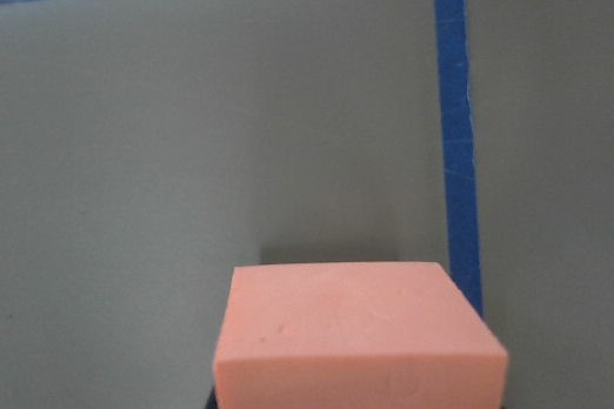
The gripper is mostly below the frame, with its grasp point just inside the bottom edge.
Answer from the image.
**How far is the orange block located at (360, 369) from the end of the gripper fingers?
A) 5.2 centimeters B) 10.7 centimeters**
A

